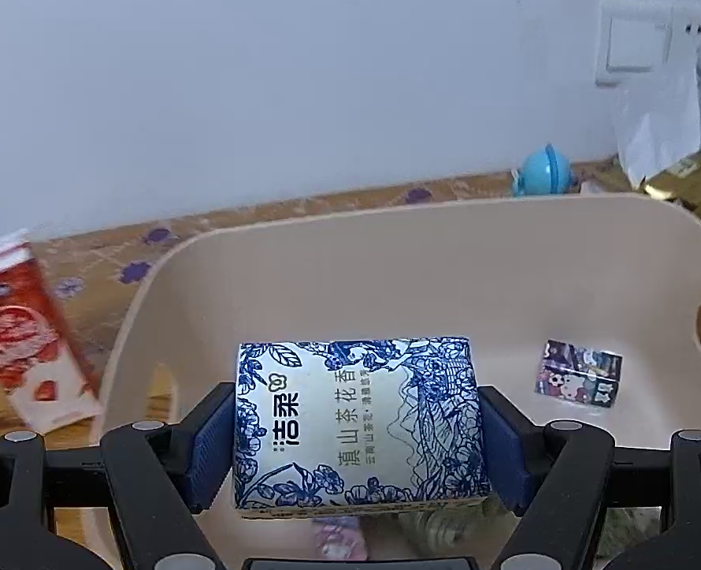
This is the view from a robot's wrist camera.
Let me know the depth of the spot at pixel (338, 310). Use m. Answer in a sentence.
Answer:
From the viewpoint of this photo, the spot at pixel (338, 310) is 0.342 m away.
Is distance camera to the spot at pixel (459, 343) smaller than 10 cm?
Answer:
no
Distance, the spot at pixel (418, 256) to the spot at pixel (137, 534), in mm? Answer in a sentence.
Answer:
The distance from the spot at pixel (418, 256) to the spot at pixel (137, 534) is 269 mm.
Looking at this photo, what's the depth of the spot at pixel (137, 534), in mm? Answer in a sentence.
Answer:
The spot at pixel (137, 534) lies at roughly 69 mm from the camera.
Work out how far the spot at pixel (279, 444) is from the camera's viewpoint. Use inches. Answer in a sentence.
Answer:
Along the camera's viewing axis, the spot at pixel (279, 444) is 5.1 in out.
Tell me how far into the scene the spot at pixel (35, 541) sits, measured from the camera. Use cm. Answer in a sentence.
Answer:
The estimated depth of the spot at pixel (35, 541) from the camera is 6.2 cm.
